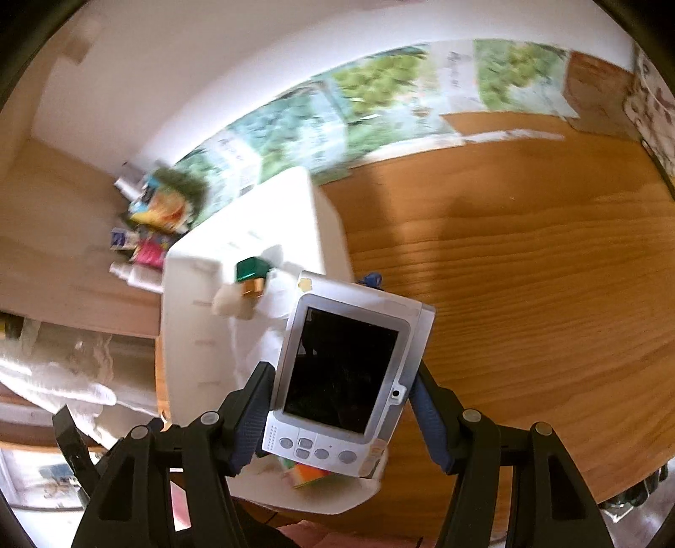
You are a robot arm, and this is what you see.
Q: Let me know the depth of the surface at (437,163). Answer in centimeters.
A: 26.9 cm
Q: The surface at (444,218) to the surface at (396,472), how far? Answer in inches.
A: 10.9 in
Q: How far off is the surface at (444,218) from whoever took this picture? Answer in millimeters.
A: 257 mm
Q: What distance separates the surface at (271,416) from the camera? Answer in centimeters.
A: 10.1 cm
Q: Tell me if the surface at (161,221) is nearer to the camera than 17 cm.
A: no
